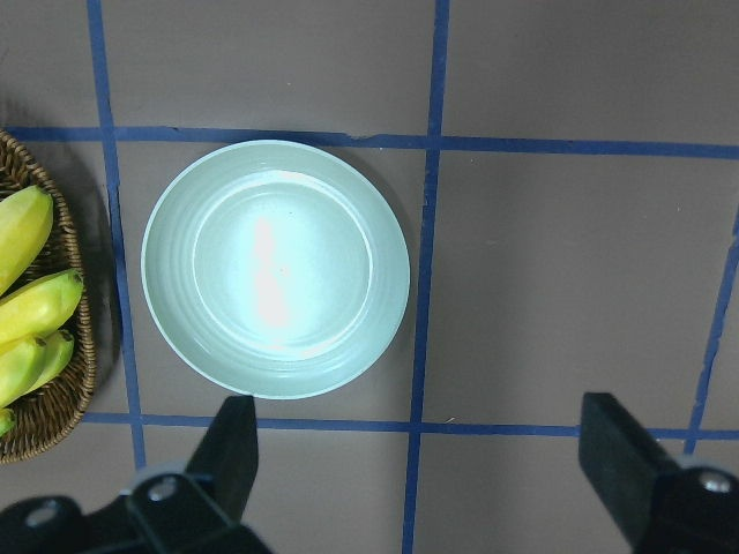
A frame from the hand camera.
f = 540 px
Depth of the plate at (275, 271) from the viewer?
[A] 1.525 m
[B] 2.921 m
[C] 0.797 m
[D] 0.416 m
[D] 0.416 m
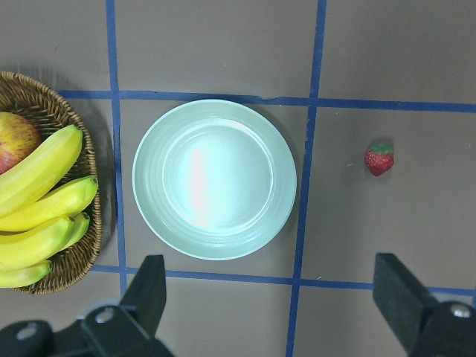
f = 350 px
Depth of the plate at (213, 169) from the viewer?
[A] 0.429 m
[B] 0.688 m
[A] 0.429 m
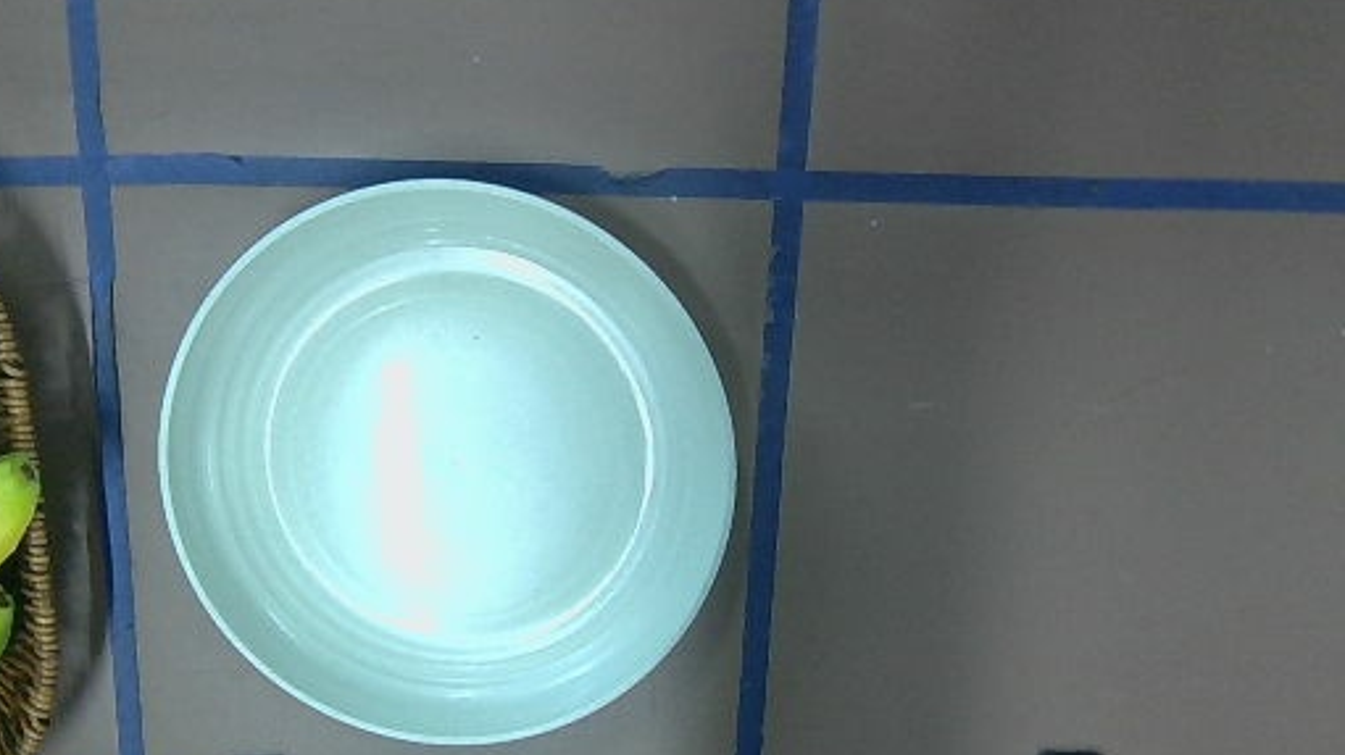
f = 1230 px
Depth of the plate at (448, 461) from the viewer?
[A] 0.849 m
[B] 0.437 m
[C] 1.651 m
[B] 0.437 m
